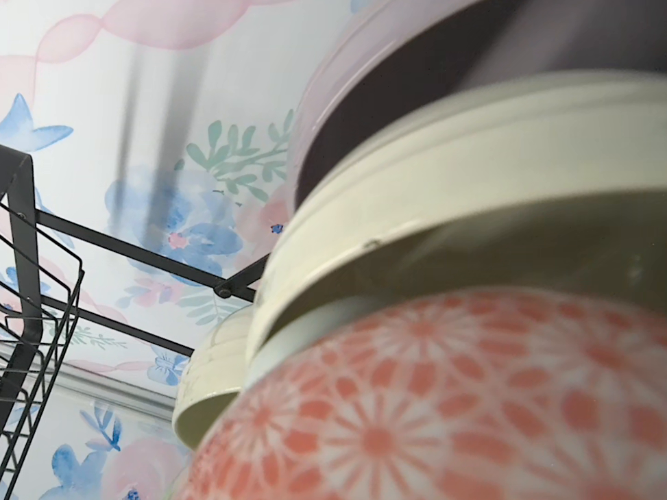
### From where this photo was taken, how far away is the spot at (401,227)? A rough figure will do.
Roughly 3 inches.

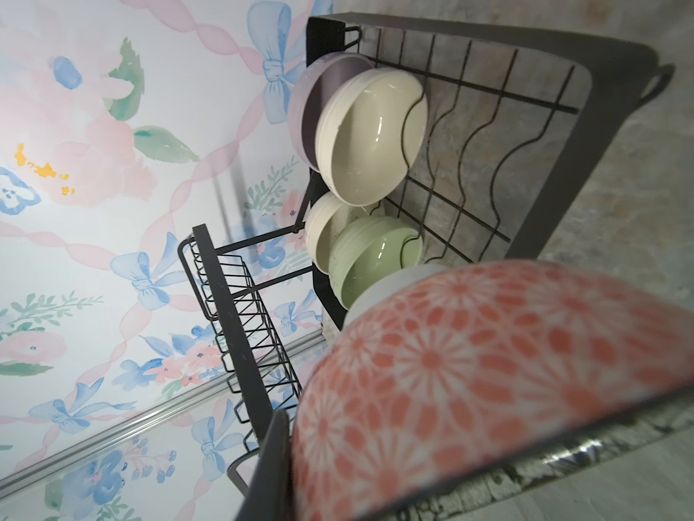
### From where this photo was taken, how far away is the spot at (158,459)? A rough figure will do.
Roughly 25 inches.

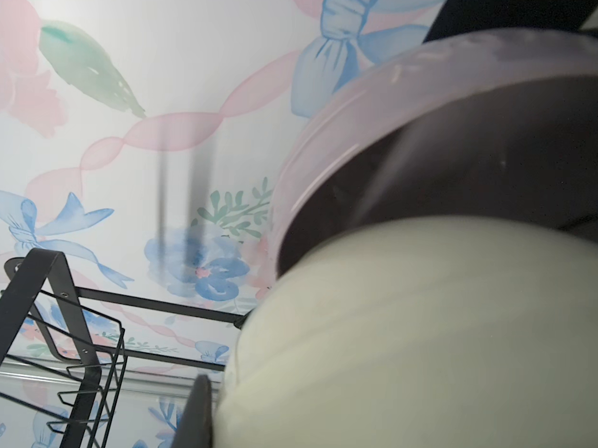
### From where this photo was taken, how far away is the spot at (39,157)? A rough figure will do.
Roughly 10 inches.

